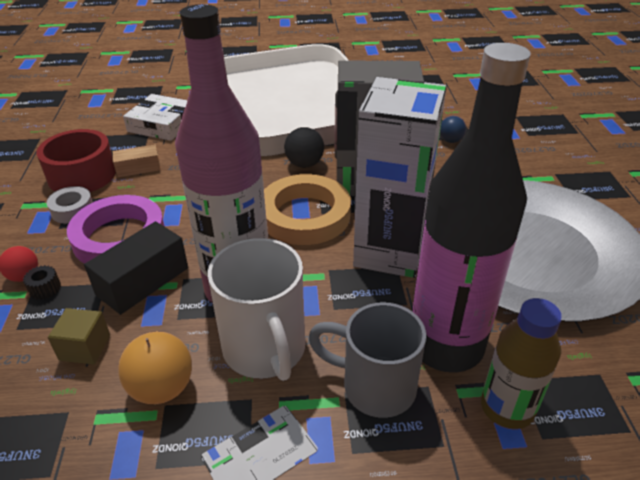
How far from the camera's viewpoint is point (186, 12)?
0.449 metres

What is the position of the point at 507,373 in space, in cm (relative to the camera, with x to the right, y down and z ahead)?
(15.2, 10.8, 46.9)

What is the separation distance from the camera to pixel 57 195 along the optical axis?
746mm

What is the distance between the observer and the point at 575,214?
0.722 meters

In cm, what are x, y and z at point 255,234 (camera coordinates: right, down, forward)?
(-6.3, -0.5, 56.8)

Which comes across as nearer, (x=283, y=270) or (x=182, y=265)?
(x=283, y=270)

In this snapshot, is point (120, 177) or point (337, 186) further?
point (120, 177)

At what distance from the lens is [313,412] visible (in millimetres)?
522

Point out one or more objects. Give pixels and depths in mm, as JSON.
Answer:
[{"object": "ball", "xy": [452, 129], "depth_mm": 843}, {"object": "mug", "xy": [255, 320], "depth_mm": 497}]

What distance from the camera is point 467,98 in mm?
979

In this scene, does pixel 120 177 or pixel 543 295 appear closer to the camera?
pixel 543 295

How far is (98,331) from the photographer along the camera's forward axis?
565mm

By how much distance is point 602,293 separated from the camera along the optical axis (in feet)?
2.021

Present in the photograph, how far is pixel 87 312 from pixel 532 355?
0.410 metres

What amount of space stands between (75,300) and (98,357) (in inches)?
3.65

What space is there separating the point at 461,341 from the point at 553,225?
0.272 meters

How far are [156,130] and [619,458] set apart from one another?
0.727 meters

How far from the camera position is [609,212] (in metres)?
0.713
